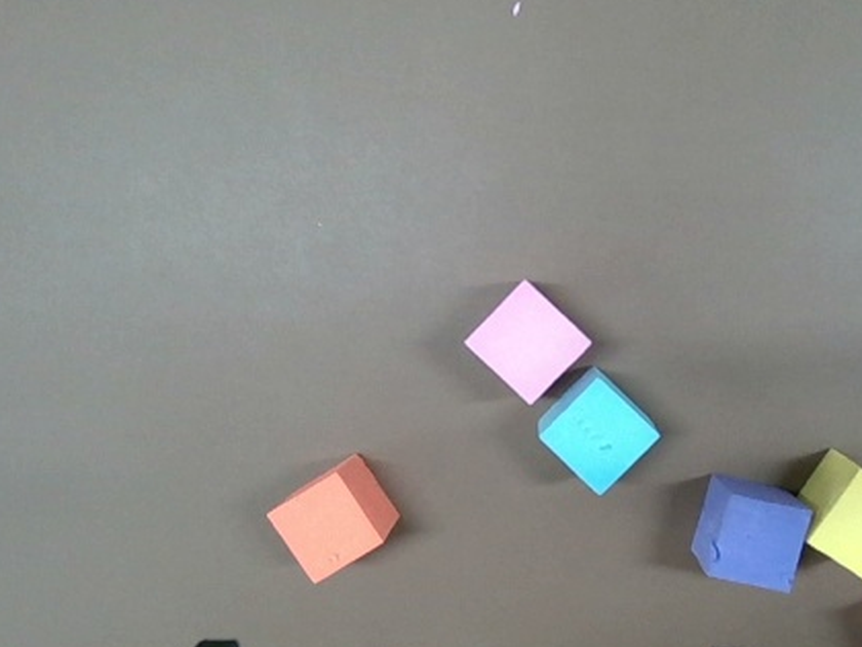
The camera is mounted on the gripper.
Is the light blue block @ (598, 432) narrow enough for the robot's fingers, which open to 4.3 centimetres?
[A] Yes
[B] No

[B]

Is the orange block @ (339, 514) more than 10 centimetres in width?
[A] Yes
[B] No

[B]

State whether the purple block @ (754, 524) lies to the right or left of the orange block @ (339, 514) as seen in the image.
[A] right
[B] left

[A]

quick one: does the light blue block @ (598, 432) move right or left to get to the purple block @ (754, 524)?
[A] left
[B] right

[B]

